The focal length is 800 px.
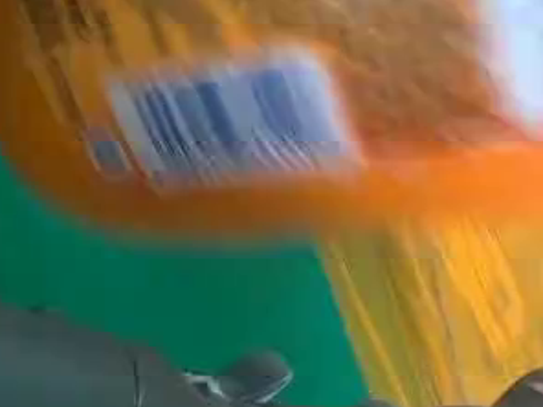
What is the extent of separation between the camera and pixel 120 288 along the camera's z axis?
0.241 meters

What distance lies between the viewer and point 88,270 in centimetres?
23.5

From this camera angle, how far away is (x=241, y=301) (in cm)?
26.9

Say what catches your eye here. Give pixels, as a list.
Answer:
- blurred bottle [375, 55]

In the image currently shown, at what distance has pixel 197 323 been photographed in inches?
10.13
